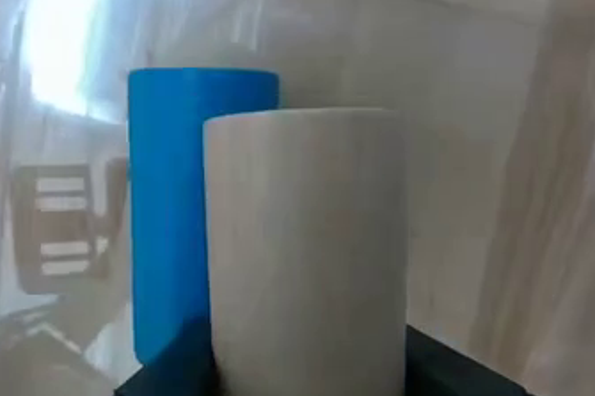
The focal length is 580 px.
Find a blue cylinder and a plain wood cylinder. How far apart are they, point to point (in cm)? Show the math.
Blue cylinder: pixel (178, 96), depth ≈ 10.6 cm
Plain wood cylinder: pixel (304, 166), depth ≈ 7.4 cm
Offset across the image ≈ 2.6 cm
Depth offset = 10.6 - 7.4 = 3.2 cm
Total distance = sqrt(offset across the image^2 + depth offset^2) = sqrt(2.6^2 + 3.2^2) = 4.1 cm
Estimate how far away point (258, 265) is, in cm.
7.8
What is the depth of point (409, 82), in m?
0.145
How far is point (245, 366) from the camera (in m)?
0.081
